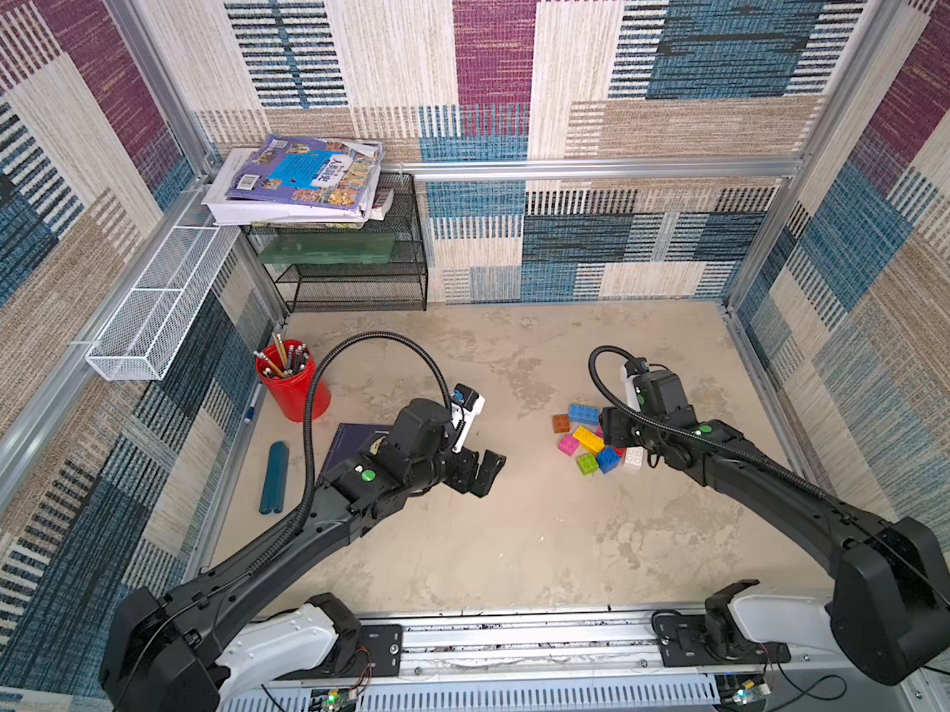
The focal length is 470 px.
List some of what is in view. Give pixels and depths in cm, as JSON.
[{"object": "black wire shelf rack", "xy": [381, 262], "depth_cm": 96.2}]
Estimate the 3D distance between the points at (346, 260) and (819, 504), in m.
0.854
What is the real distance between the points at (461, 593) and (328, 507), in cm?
40.0
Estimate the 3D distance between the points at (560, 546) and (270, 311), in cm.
91.4
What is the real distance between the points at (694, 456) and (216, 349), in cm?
92.8
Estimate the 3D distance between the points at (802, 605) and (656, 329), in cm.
75.7
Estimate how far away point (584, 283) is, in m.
1.233
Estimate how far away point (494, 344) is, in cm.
115.7
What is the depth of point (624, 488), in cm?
92.2
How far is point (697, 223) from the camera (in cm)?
110.1
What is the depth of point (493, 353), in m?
1.150
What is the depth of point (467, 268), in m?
1.188
